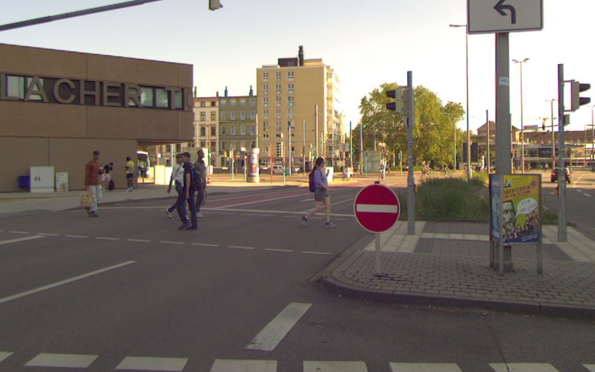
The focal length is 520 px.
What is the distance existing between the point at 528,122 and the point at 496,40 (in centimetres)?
5718

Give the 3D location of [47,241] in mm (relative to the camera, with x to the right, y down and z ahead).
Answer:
(-4555, 971, 9495)

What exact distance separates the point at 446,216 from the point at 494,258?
24.0 ft

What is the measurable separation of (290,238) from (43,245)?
448 centimetres

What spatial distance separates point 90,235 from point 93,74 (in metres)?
21.6

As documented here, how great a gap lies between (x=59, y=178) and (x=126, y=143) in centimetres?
424

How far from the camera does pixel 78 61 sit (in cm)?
2882

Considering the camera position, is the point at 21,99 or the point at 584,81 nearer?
the point at 584,81

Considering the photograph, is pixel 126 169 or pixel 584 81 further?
pixel 126 169

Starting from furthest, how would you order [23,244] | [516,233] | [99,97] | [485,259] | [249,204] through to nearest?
[99,97] → [249,204] → [23,244] → [485,259] → [516,233]

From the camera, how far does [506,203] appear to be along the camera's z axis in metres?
6.74

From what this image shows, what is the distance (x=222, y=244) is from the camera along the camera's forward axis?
9363mm

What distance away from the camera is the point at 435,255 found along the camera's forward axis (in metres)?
7.89

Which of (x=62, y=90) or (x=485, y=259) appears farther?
(x=62, y=90)

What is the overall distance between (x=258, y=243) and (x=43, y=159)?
22643mm

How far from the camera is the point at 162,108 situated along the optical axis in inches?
1248

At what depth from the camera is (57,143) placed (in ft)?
93.1

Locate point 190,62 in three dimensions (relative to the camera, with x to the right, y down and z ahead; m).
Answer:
(-6.81, -7.55, 32.63)

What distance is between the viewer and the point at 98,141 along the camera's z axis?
97.0 feet

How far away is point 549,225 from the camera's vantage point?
42.0 feet

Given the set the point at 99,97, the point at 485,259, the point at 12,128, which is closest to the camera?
the point at 485,259

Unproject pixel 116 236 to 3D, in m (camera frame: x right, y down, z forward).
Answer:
(-3.56, 0.95, 10.24)

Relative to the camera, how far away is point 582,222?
13.5m
